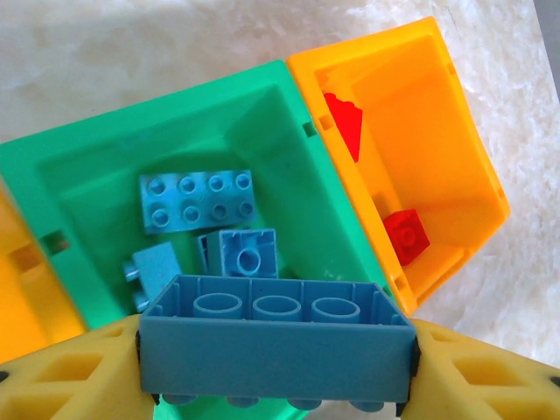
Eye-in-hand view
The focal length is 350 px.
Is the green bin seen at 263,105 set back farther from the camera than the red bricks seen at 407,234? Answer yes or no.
No
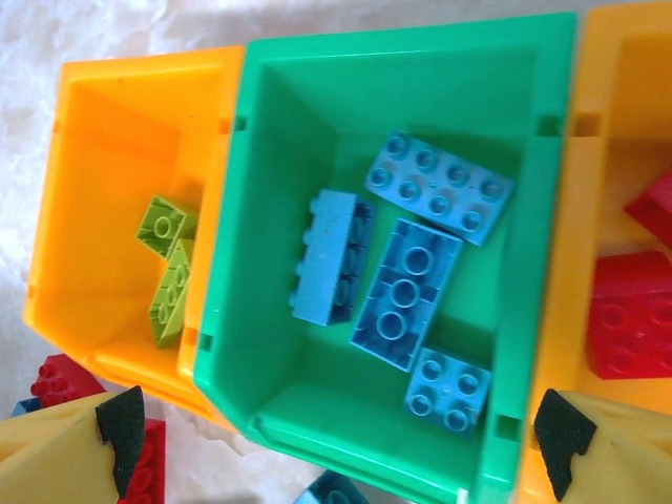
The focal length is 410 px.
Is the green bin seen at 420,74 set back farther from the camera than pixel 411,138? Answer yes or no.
No
